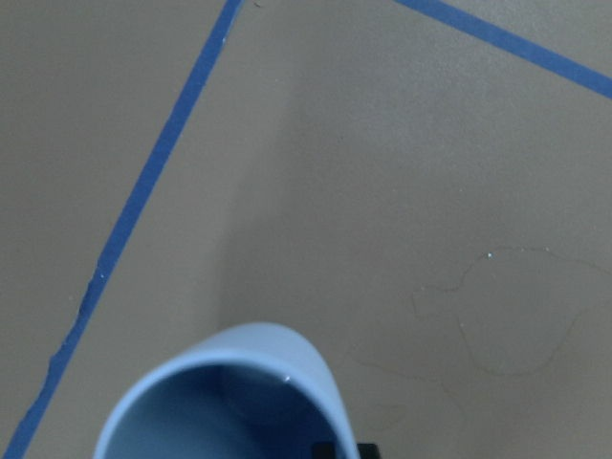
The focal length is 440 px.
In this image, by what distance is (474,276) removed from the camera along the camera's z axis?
0.232 meters

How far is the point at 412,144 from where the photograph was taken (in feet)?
0.772

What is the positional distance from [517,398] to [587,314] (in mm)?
57

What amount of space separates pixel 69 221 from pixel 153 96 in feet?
0.270

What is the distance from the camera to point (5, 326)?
23.9 centimetres

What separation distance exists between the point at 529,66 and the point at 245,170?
0.161 meters

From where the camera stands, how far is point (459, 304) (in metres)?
0.232

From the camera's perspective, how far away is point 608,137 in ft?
0.762

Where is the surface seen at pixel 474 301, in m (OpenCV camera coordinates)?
(0.089, 0.039, 0.232)

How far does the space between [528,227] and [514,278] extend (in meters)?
0.028

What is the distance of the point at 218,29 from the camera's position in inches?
9.45

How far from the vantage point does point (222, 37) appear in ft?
0.786

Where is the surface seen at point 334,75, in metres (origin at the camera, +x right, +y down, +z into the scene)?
(0.015, -0.082, 0.238)

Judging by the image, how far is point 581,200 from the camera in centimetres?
23.2

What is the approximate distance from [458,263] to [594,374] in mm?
91

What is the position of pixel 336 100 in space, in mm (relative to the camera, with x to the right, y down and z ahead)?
(16, -68, 237)

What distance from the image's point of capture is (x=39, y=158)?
241mm

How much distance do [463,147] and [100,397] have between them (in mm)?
235
